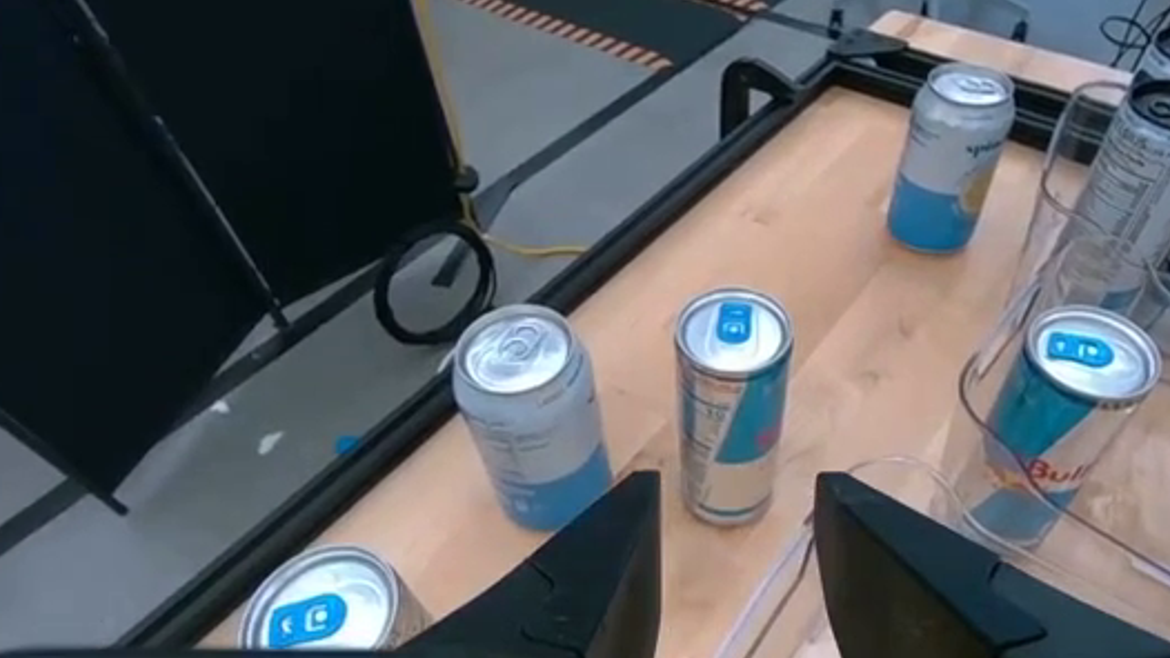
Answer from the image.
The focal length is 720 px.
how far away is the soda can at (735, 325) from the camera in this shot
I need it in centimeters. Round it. 32 cm
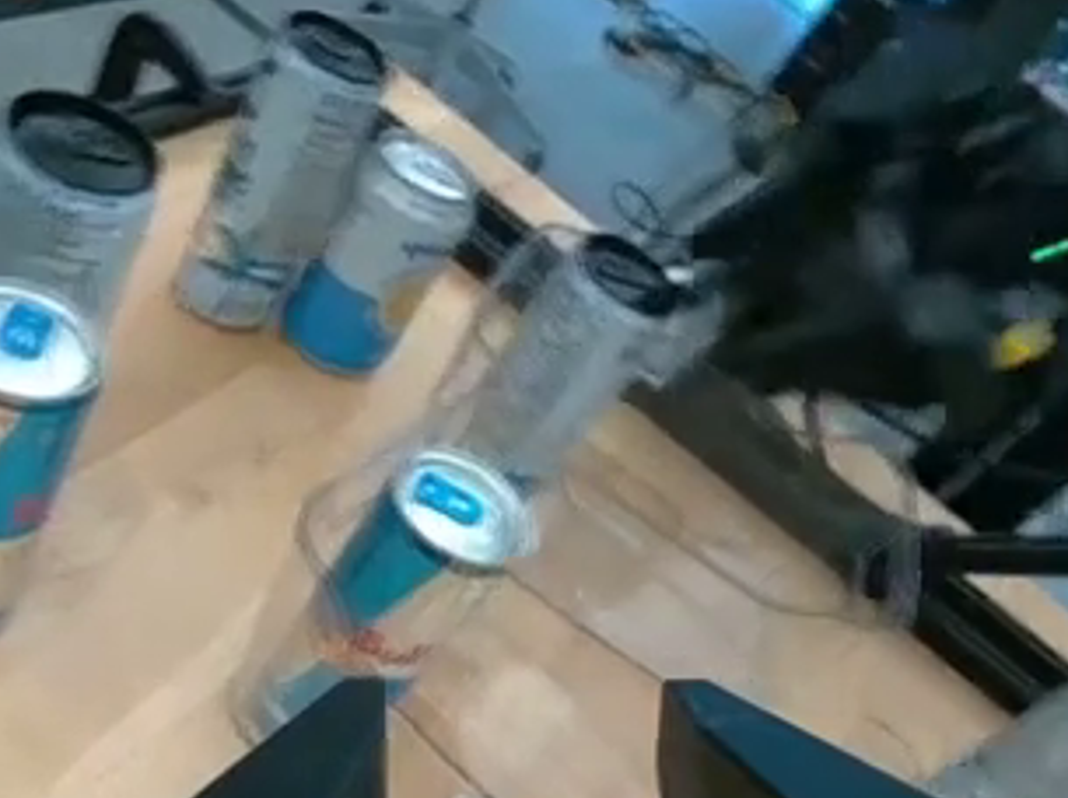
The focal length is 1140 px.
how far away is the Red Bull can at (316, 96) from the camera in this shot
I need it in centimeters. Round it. 51 cm
